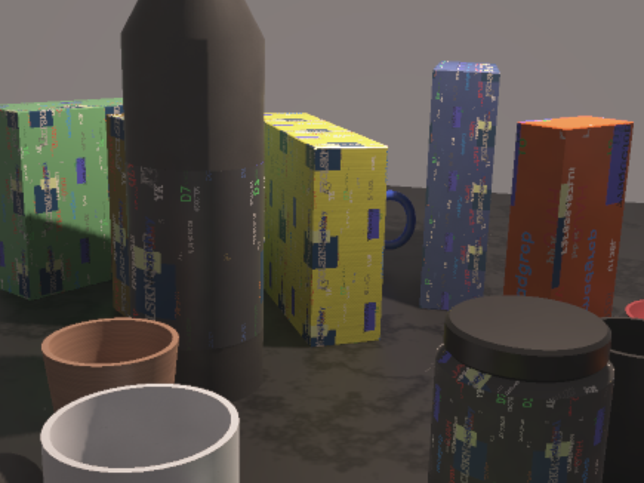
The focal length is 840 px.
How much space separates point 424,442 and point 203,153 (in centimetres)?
22.0

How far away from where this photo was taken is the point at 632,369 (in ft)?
1.444

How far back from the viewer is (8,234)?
2.467 feet

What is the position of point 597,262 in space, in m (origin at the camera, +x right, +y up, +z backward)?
(0.206, -0.016, -0.614)

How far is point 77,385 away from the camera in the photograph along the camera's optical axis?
1.340 ft

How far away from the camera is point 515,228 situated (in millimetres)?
595

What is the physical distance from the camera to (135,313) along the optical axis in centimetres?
55.7

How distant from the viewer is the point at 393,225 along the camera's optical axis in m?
1.045

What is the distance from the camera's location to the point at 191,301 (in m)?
0.534

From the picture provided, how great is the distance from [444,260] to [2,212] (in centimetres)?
38.5

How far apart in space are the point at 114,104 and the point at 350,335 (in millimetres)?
316

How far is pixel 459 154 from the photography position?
2.317ft

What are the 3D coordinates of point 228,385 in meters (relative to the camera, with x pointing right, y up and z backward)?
(-0.060, -0.094, -0.557)

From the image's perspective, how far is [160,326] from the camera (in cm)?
45.6

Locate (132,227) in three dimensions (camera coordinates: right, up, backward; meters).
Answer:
(-0.119, 0.009, -0.542)
